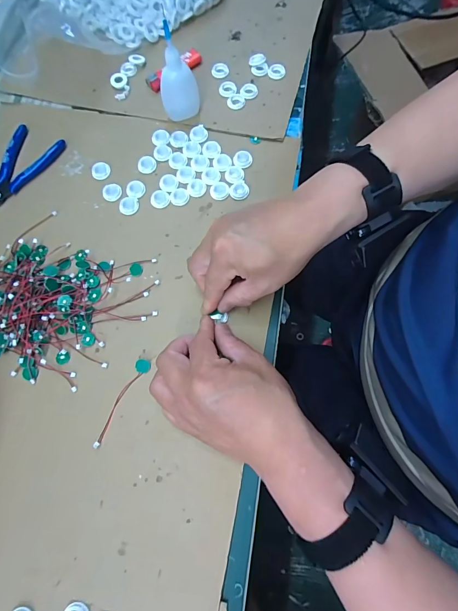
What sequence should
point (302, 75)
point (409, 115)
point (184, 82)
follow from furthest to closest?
point (302, 75) → point (184, 82) → point (409, 115)

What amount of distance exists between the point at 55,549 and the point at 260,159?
0.453m

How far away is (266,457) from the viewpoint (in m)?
0.270

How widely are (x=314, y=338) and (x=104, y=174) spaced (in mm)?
827

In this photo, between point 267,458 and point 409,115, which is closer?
point 267,458

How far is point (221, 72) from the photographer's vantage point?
437mm

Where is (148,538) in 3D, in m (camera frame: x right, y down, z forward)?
(-0.072, 0.206, 0.302)

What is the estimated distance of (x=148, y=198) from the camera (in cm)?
39.4

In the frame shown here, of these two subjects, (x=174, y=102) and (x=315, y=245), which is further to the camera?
(x=174, y=102)

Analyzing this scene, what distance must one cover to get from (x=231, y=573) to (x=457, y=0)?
6.662 ft

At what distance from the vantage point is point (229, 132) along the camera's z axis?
16.26 inches

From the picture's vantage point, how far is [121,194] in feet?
1.300

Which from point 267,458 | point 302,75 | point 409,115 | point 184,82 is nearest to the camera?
point 267,458

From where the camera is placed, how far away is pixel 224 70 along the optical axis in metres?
0.437

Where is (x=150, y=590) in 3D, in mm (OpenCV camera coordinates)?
(-67, 241, 290)

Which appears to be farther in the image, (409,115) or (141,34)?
(141,34)

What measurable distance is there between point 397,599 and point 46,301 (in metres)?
0.385

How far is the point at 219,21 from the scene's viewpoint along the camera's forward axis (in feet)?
1.520

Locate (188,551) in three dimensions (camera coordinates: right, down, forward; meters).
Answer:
(-0.036, 0.214, 0.298)

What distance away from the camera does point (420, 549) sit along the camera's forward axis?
0.822 feet

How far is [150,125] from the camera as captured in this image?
1.387ft

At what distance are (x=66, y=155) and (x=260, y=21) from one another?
1.120 feet

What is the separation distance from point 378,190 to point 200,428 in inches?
9.99
